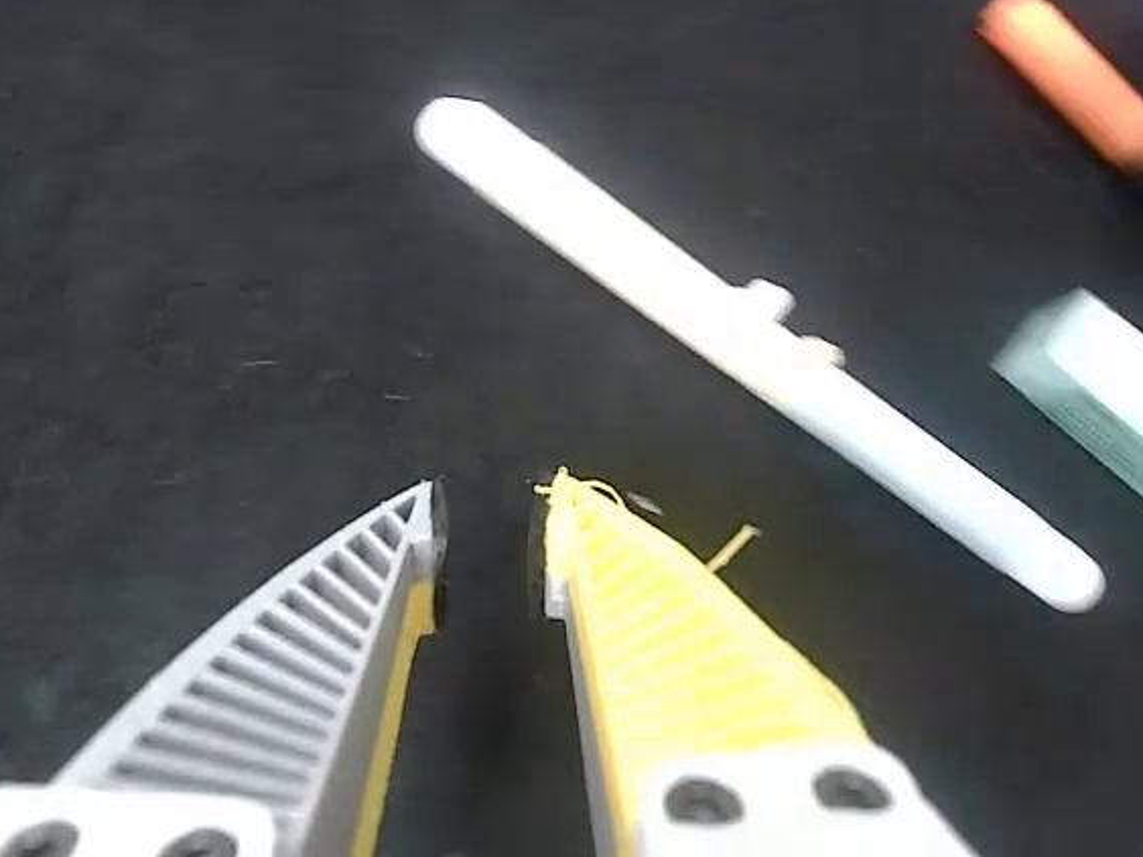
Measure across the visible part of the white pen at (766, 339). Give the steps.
Physical size ≈ 14.3 cm
Opposite edges: (434, 100), (1103, 583)
Apparent size = √((1103 - 434)² + (583 - 100)²) = 825 px
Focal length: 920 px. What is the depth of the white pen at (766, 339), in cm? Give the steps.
Distance = focal length · physical size / apparent size = 920 · 14.3 / 825 = 15.9 cm
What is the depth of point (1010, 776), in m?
0.154
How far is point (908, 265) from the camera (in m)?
0.176
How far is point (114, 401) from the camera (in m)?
0.146
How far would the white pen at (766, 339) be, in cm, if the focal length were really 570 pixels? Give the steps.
Distance = focal length · physical size / apparent size = 570 · 14.3 / 825 = 9.9 cm
